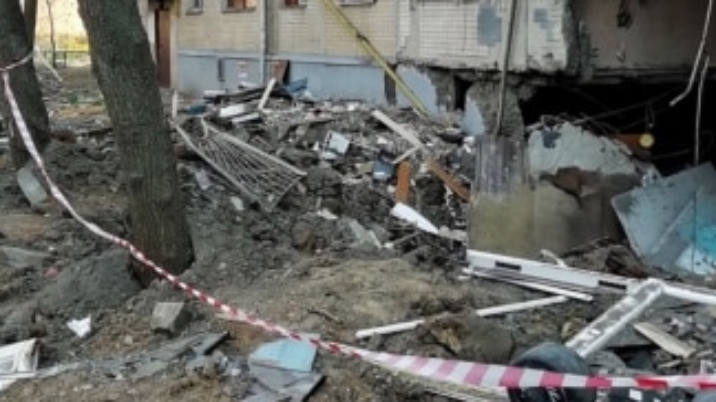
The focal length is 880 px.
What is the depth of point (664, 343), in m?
4.723
